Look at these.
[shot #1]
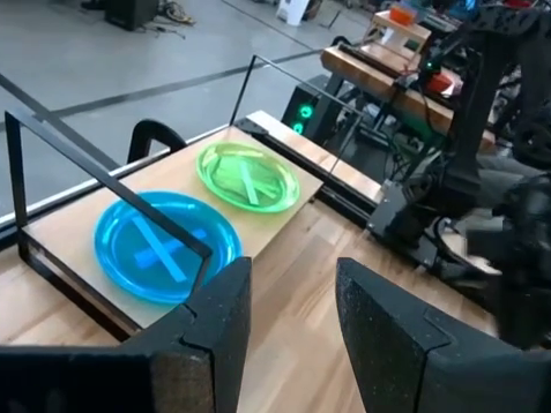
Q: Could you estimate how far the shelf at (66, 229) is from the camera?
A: 0.38 meters
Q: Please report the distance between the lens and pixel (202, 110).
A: 2.58 meters
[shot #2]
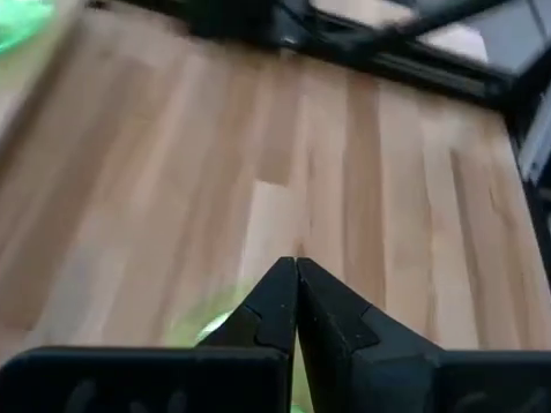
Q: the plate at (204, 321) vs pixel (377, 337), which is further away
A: the plate at (204, 321)
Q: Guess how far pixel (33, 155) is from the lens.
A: 0.31 meters
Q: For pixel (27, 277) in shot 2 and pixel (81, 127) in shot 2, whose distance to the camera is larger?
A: pixel (81, 127) in shot 2
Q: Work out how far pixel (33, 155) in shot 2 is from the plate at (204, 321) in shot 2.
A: 0.20 meters
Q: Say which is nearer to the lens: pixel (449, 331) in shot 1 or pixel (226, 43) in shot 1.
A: pixel (449, 331) in shot 1
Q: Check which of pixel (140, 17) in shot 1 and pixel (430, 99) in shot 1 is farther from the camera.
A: pixel (140, 17) in shot 1
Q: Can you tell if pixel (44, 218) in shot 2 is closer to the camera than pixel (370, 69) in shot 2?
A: yes
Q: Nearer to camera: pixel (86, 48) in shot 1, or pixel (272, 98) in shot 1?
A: pixel (86, 48) in shot 1
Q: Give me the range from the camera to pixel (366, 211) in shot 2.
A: 0.37 meters
